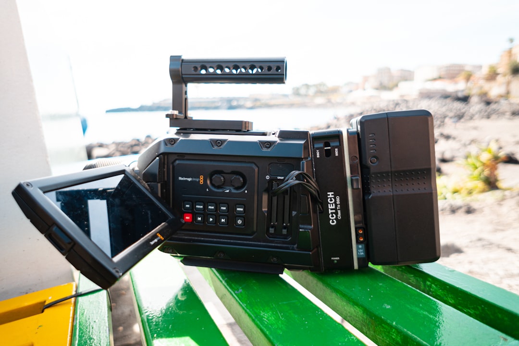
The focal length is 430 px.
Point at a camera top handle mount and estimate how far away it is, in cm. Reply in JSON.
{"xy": [218, 76], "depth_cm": 47.8}
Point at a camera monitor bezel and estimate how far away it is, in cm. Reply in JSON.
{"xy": [79, 238], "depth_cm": 34.5}
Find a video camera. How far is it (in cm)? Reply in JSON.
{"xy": [255, 192], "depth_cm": 44.2}
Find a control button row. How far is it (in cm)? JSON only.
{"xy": [212, 207], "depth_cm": 45.2}
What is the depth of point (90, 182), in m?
0.41
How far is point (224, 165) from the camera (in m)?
0.45
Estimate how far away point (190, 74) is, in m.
0.48
